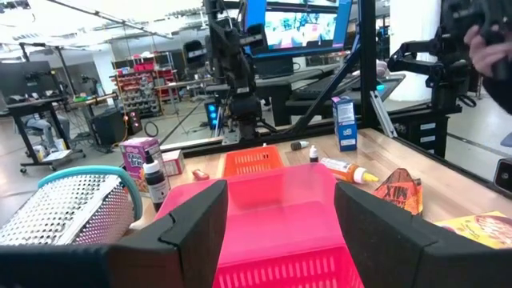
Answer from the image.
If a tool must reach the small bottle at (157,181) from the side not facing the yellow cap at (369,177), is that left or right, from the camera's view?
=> Left.
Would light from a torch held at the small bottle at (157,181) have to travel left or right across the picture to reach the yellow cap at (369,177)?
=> Right.
